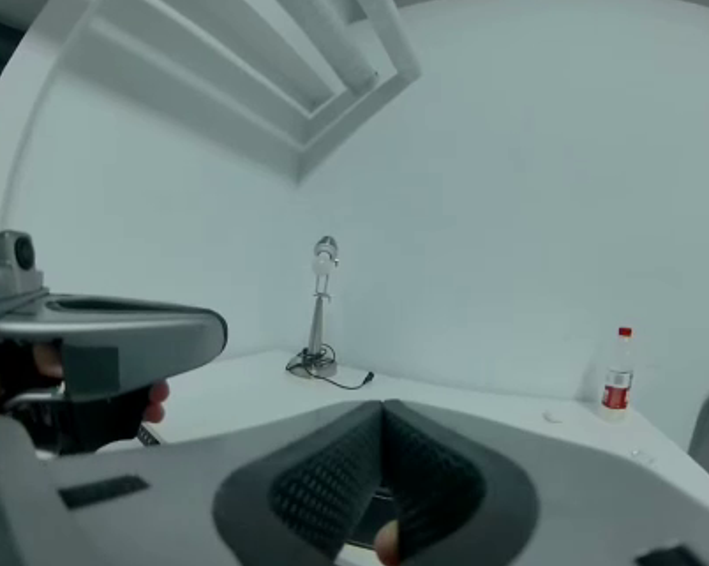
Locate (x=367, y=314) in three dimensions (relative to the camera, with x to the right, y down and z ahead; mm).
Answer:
(45, 110, 916)

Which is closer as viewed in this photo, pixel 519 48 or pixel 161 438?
pixel 161 438

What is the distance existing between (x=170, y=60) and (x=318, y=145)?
65.2 centimetres

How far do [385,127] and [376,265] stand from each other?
1.754 feet

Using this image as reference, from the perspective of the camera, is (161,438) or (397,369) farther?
(397,369)

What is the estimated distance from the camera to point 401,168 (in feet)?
2.886

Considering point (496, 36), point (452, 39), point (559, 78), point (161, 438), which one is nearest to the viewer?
point (161, 438)

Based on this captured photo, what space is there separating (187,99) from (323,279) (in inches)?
29.19

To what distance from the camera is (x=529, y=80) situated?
651mm

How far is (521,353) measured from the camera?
2.189 ft

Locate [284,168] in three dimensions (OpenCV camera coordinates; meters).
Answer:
(-0.300, -0.480, 1.056)

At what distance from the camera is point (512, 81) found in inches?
26.87

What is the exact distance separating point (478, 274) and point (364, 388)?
472 mm

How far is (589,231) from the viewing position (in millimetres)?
579

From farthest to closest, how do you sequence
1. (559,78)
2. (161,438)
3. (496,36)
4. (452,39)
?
(452,39)
(496,36)
(559,78)
(161,438)

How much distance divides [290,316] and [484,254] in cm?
78.0

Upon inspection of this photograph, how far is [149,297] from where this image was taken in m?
0.665

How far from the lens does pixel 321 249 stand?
65.5cm

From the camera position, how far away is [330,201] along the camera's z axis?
1023 millimetres

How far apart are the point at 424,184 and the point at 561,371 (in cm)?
72.0

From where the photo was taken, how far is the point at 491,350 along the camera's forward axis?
71.0 cm

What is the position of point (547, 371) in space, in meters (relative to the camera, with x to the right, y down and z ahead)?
(0.540, 0.258, 0.626)

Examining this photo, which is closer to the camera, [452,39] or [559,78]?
[559,78]
